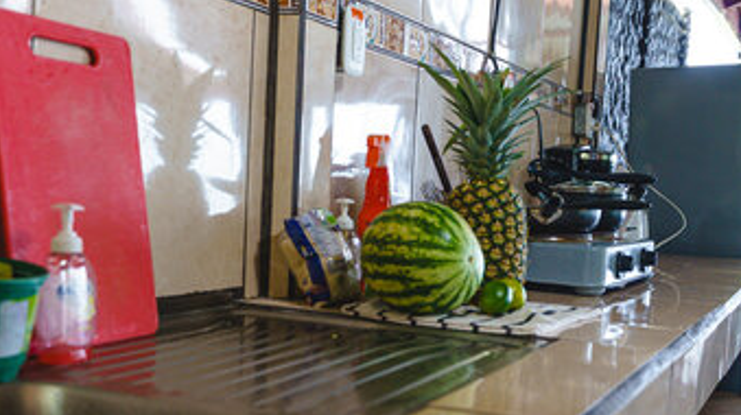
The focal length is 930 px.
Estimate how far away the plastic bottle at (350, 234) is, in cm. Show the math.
Edge pixels: (345, 197), (356, 279)
True size ≈ 15.3 cm
Size in the image = √((356 − 345)² + (279 − 197)²) = 83 px
Distance = focal length × true size / size in the image = 930 × 15.3 / 83 = 171.4 cm
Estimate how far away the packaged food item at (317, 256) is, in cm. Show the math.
Edge pixels: (309, 211), (342, 303)
True size ≈ 17.1 cm
Size in the image = √((342 − 309)² + (303 − 211)²) = 98 px
Distance = focal length × true size / size in the image = 930 × 17.1 / 98 = 162.3 cm
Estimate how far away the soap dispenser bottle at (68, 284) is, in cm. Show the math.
Edge pixels: (82, 205), (58, 365)
True size ≈ 19.1 cm
Size in the image = √((82 − 58)² + (365 − 205)²) = 162 px
Distance = focal length × true size / size in the image = 930 × 19.1 / 162 = 109.6 cm
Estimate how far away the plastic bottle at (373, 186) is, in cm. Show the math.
Edge pixels: (374, 134), (360, 239)
True size ≈ 21.4 cm
Size in the image = √((374 − 360)² + (239 − 134)²) = 106 px
Distance = focal length × true size / size in the image = 930 × 21.4 / 106 = 187.8 cm
